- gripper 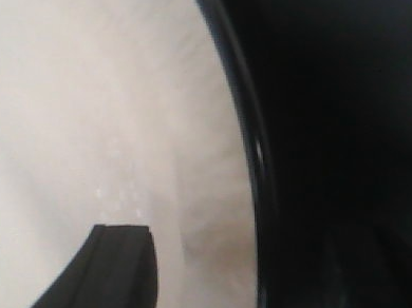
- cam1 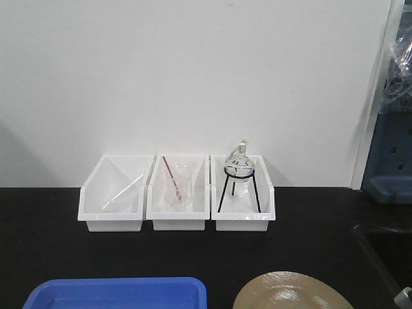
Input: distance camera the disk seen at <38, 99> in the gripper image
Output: It's 15.8 cm away.
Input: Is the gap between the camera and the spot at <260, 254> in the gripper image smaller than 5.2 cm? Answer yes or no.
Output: No
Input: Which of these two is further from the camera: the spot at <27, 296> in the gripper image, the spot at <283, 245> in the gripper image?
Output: The spot at <27, 296> in the gripper image, I'd say.
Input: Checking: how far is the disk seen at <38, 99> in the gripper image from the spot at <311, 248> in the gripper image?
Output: 9.0 cm or so.
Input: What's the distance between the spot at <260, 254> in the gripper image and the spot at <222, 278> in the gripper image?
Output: About 1.7 cm, straight-line.
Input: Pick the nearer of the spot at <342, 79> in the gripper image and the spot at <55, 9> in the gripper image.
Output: The spot at <342, 79> in the gripper image is in front.
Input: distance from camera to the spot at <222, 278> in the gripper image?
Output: About 13.0 cm from the camera.
